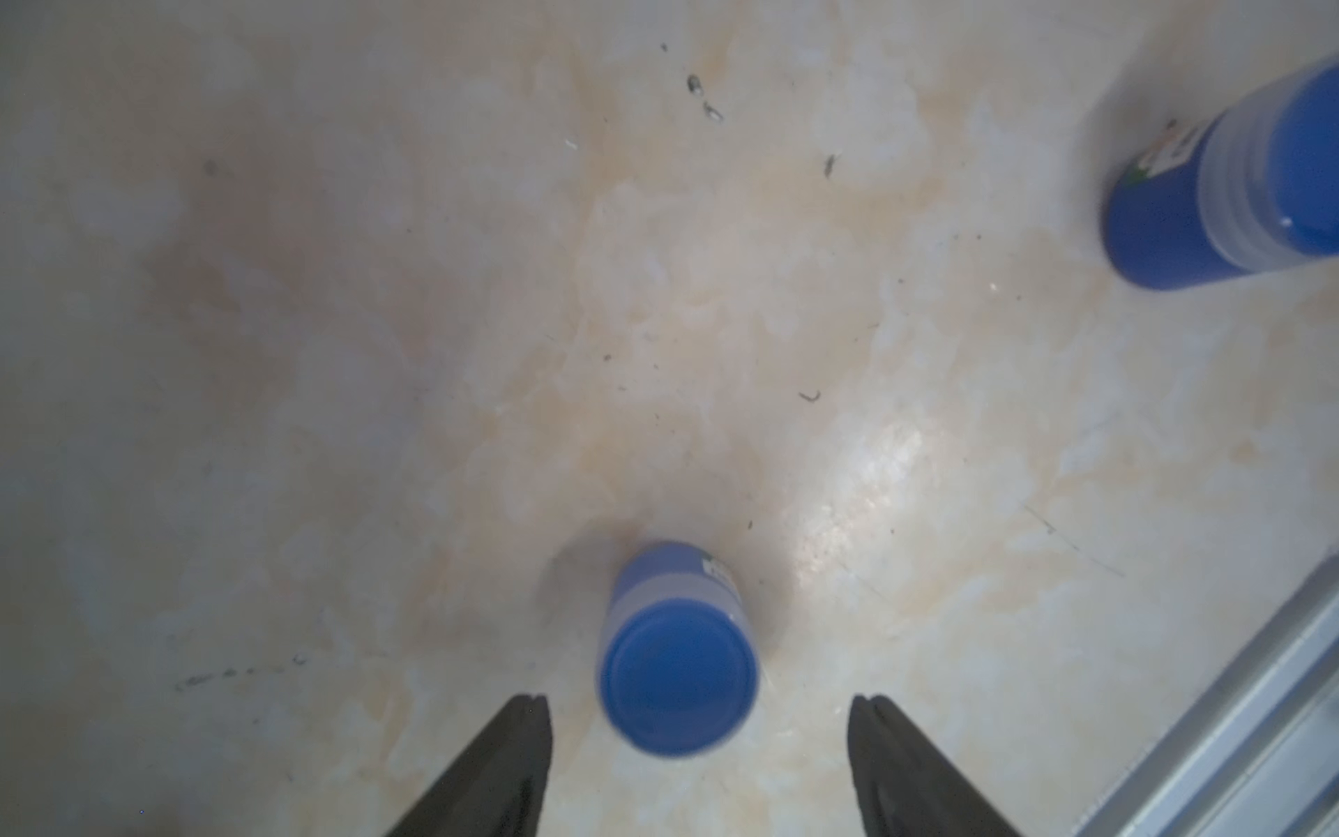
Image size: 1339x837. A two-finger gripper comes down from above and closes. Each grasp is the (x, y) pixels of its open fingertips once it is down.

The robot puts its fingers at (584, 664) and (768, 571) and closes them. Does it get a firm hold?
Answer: Yes

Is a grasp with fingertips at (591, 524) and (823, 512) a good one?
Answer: No

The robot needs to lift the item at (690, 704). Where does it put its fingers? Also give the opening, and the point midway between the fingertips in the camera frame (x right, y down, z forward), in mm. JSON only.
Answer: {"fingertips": [[558, 626], [785, 612]], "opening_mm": 53, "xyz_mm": [-2, 39, 109]}

